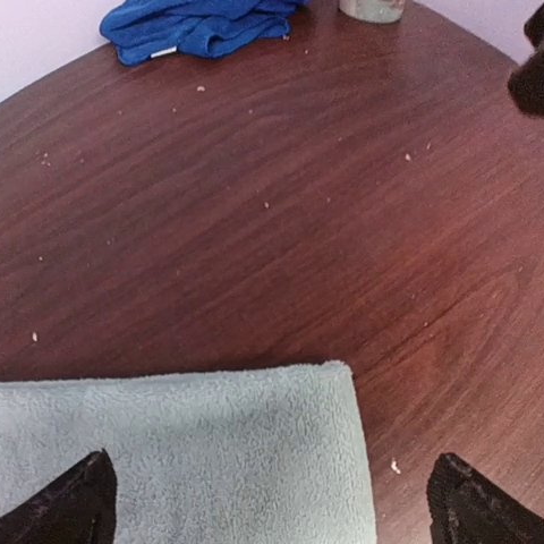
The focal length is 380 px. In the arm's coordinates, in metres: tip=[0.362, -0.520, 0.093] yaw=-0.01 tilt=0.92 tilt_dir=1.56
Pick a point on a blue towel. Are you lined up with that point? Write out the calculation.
Blue towel: pixel (209, 28)
Going straight down, the gripper lands at: (273, 478)
Gap right in the image ≈ -0.056 m
Gap up in the image ≈ 0.343 m
Image right, in the arm's axes = (cos(yaw), sin(yaw)) = (cos(-0.01), sin(-0.01)) = (1.000, -0.010)
Image up, in the arm's axes = (-sin(yaw), cos(yaw)) = (0.010, 1.000)
Move = gap right · image right + gap up · image up = -0.056 · (1.000, -0.010) + 0.343 · (0.010, 1.000) = (-0.053, 0.344) m
Target = tip + move = (0.362, -0.520) + (-0.053, 0.344) = (0.309, -0.176) m
Length of the move = √((-0.053)² + 0.344²) = 0.348 m
Lined up (within 0.02 m)? 0.348 ≥ 0.02, so no
